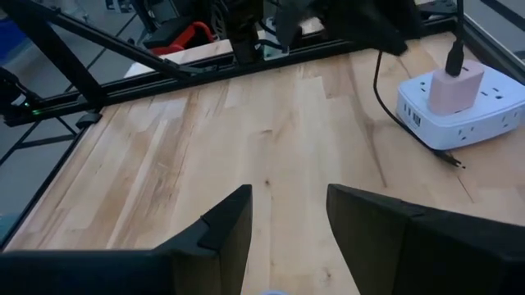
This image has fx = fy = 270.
Question: Would shifting the gripper to the left, as the camera sees it, shrink its sideways misalignment with the white power strip at [451, 131]?
Answer: no

Question: Suppose the lens faces north horizontally: is the pale pink adapter block at [453, 90] more to the east or west of the image centre?
Answer: east

